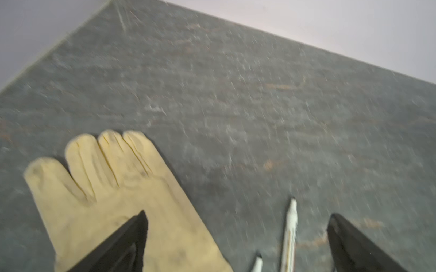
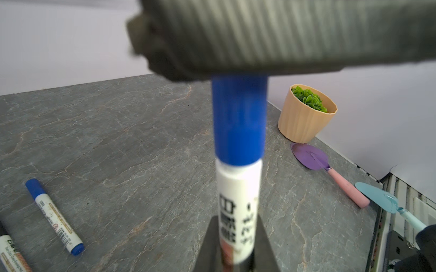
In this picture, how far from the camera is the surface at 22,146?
34.5 centimetres
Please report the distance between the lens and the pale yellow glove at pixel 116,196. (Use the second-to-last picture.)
23.1 centimetres
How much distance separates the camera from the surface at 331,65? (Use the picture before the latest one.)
43.0 centimetres
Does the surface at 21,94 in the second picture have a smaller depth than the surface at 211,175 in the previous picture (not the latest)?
no
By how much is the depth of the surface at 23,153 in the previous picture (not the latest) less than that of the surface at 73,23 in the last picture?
18.0 centimetres
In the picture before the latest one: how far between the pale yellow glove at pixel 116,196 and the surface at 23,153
13.6 centimetres
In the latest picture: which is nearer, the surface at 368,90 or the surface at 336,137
the surface at 368,90
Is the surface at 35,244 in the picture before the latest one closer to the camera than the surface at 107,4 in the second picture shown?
yes
